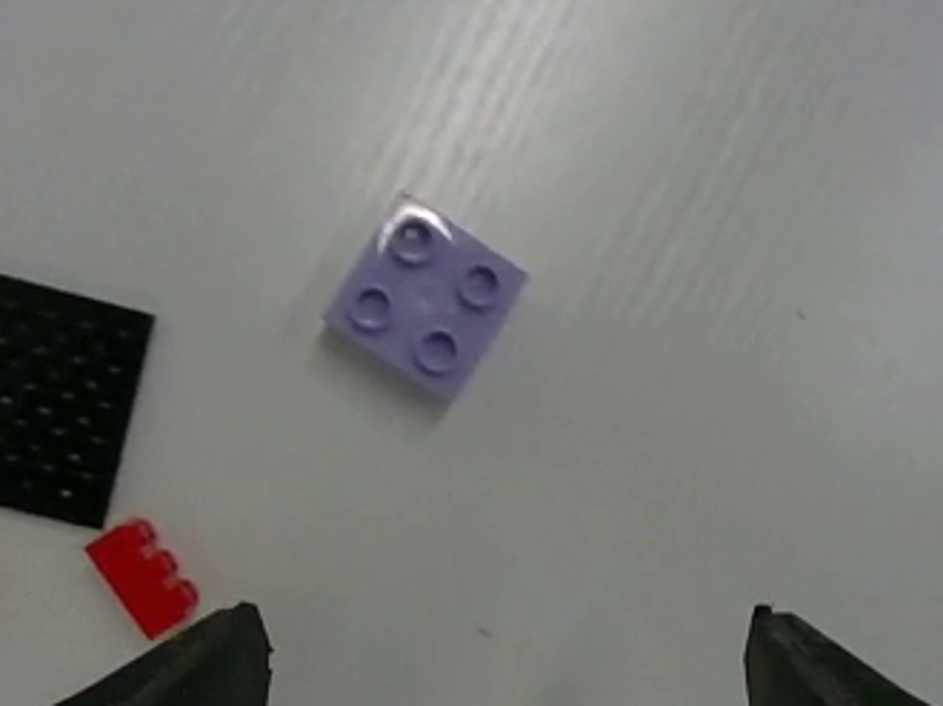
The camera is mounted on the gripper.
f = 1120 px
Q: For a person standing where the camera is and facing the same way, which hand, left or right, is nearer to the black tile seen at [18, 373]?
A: Left
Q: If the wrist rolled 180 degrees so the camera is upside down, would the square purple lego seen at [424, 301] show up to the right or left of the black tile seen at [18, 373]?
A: Left
